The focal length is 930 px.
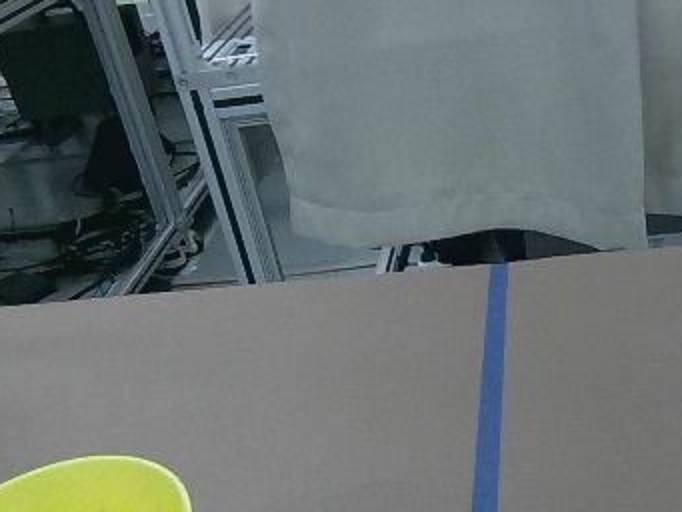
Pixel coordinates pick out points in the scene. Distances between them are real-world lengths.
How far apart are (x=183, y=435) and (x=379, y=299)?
141 millimetres

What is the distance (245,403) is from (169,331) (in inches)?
4.17

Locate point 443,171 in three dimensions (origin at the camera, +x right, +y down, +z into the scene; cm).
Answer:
(9.6, -8.0, 87.6)

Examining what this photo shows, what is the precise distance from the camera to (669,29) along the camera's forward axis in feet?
2.471

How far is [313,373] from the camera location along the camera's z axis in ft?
1.560

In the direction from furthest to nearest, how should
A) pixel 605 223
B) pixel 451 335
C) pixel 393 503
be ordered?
1. pixel 605 223
2. pixel 451 335
3. pixel 393 503

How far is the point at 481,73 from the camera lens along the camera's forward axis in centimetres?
80.6

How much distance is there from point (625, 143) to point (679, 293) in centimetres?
36.4

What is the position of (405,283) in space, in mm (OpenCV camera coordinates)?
(37, 16, 542)

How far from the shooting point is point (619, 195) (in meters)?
0.833

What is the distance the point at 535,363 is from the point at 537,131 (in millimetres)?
433

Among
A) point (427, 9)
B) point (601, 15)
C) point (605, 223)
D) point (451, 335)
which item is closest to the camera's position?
point (451, 335)

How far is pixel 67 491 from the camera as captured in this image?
27.4cm

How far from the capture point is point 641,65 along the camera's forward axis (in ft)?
2.533

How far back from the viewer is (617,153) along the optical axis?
81.3cm

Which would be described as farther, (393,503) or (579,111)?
(579,111)

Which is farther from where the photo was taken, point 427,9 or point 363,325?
point 427,9

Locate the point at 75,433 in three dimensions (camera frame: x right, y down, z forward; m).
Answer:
(-0.131, 0.088, 0.472)

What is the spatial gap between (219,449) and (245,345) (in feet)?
0.307

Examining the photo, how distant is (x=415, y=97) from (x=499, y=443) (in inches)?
19.55

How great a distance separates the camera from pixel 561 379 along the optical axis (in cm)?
42.2

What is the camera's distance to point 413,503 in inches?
14.56

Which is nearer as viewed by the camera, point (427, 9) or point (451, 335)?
point (451, 335)
